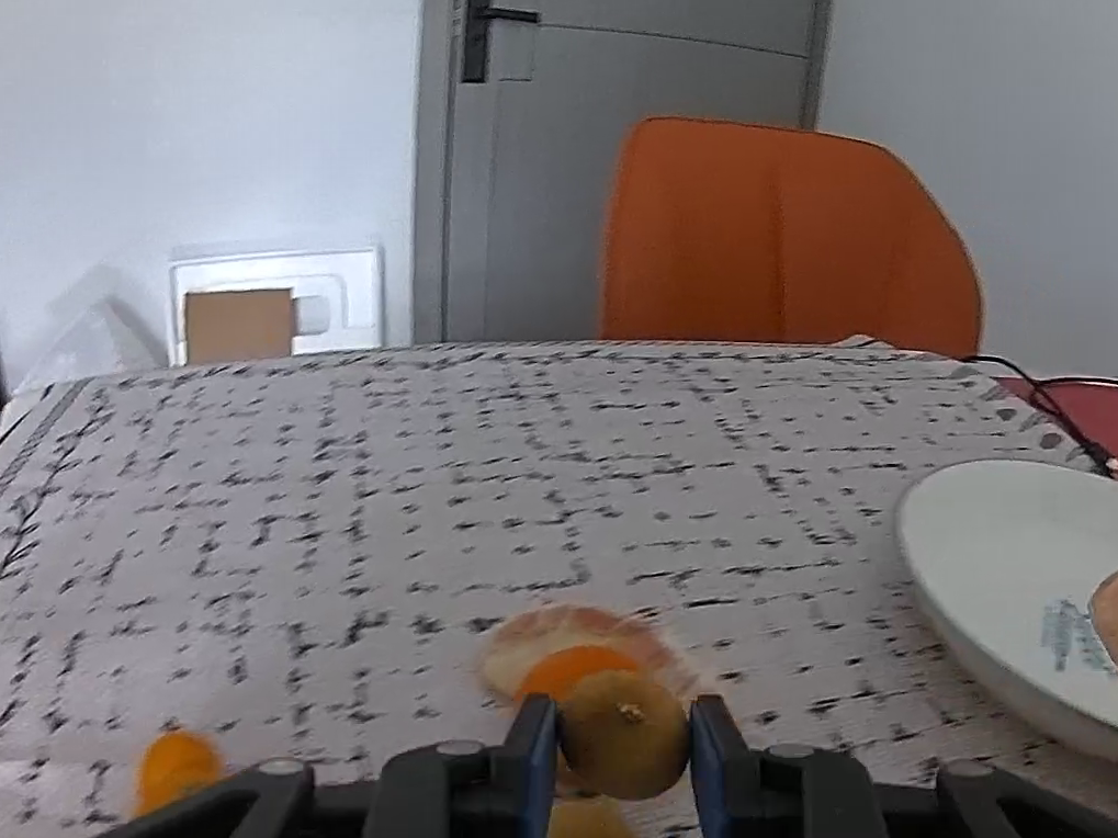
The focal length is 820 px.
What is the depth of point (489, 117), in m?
1.506
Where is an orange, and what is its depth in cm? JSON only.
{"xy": [182, 760], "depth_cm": 19.9}
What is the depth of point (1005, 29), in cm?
106.0
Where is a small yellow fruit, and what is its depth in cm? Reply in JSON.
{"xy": [627, 740], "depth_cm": 13.8}
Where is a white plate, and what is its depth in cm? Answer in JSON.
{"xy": [1011, 547], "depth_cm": 35.4}
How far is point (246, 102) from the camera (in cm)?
134.9
